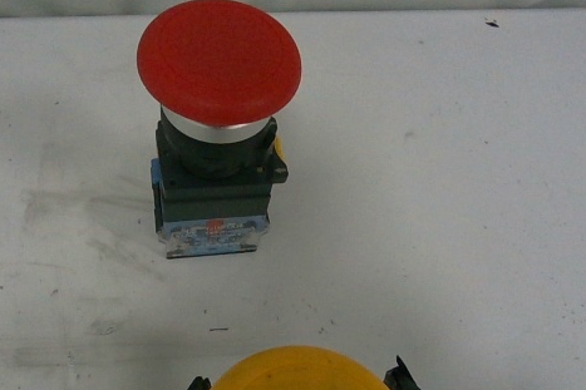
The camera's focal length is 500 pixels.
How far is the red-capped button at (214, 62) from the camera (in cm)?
11.3
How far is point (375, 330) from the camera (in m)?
0.171
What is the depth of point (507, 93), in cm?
22.8
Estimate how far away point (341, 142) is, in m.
0.205
